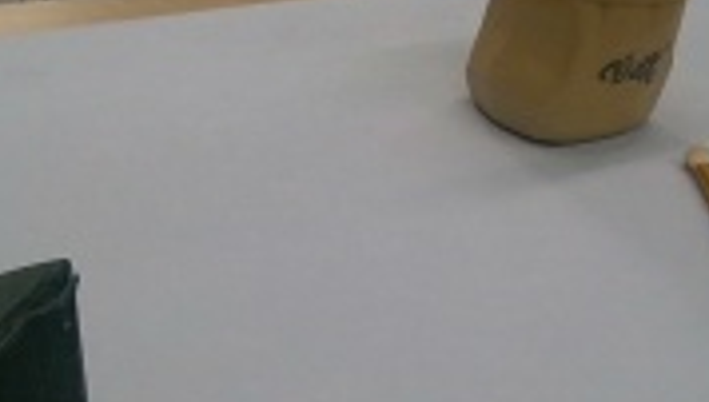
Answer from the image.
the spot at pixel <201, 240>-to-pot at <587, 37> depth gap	5.7 centimeters
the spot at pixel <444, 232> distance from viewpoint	29.3 centimeters
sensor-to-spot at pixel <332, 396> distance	22.0 centimeters
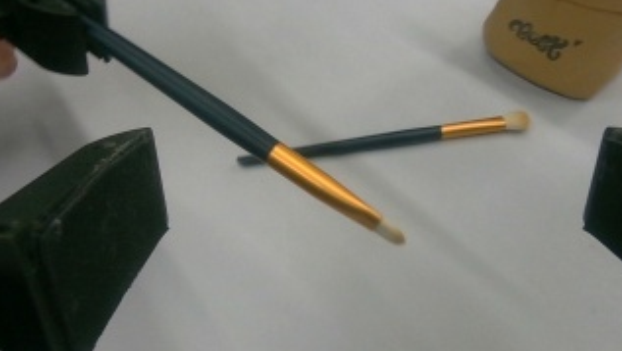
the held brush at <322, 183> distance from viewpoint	11.5 centimeters
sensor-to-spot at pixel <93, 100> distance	28.1 centimeters
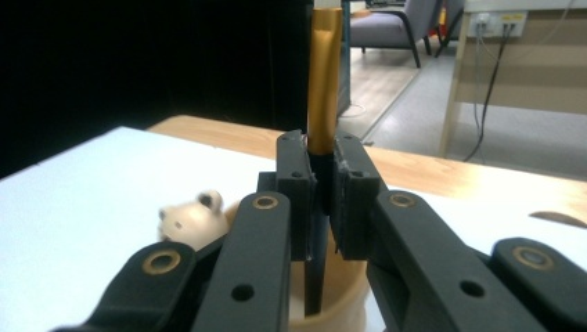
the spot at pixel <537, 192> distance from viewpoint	27.8 centimeters
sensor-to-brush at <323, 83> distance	9.5 centimeters
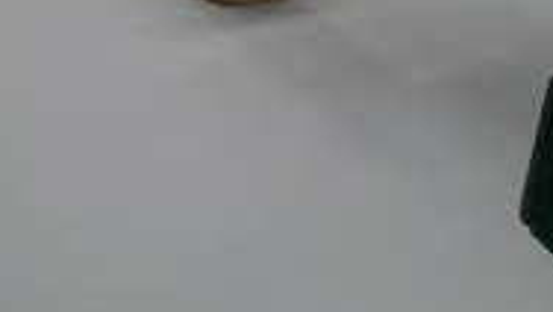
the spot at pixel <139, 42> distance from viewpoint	30.2 centimeters
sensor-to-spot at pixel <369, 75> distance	35.3 centimeters
